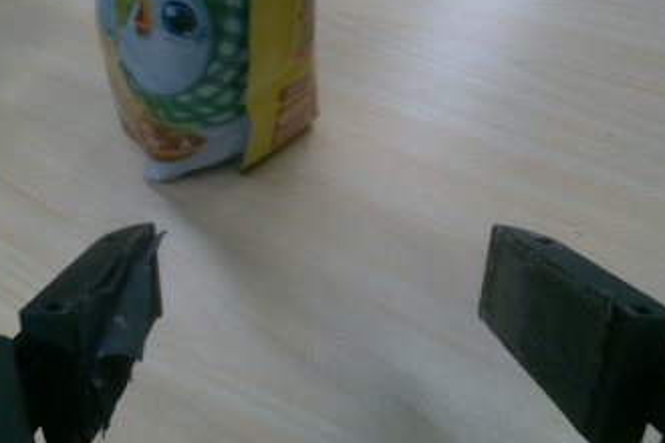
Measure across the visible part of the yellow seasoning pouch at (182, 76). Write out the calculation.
True size ≈ 7.2 cm
Endpoints: (109, 79), (312, 73)
Apparent size = √((312 - 109)² + (79 - 73)²) = 203 px
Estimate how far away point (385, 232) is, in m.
0.164
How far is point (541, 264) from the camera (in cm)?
7.6
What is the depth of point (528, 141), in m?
0.183
